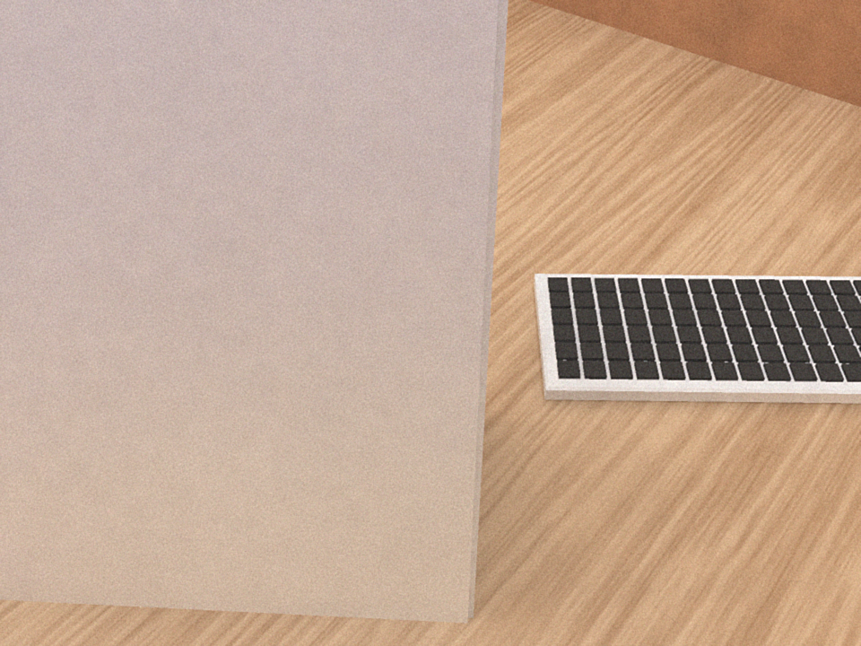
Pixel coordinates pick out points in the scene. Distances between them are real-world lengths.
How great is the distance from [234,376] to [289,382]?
0.03 metres

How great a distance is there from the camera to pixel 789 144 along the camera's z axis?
935mm

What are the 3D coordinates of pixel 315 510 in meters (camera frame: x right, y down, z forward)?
(-0.060, 0.098, 0.487)

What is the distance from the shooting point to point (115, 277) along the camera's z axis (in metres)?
0.38

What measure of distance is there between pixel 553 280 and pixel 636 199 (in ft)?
0.54

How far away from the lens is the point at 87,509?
1.632 feet

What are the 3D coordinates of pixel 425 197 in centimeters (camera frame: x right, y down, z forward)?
(-0.2, -4.6, 34.7)

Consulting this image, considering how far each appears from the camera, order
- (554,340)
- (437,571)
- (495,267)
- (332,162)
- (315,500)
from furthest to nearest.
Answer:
(495,267) > (554,340) > (437,571) > (315,500) > (332,162)

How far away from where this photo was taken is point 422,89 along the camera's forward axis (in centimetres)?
31.7

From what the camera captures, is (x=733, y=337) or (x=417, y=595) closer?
(x=417, y=595)

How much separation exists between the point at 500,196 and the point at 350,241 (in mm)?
524

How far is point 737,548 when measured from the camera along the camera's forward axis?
593 mm

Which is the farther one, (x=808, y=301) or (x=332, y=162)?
(x=808, y=301)

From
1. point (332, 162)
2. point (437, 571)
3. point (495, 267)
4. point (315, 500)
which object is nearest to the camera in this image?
point (332, 162)

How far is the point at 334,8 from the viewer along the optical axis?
299mm

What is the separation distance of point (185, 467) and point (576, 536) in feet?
0.86

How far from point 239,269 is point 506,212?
505mm

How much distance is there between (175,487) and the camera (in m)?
0.48

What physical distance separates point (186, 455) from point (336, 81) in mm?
224

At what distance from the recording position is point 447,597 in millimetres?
537

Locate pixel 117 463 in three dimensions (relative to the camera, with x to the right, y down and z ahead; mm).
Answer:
(-157, 70, 469)

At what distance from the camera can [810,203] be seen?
2.831ft

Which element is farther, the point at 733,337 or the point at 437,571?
the point at 733,337
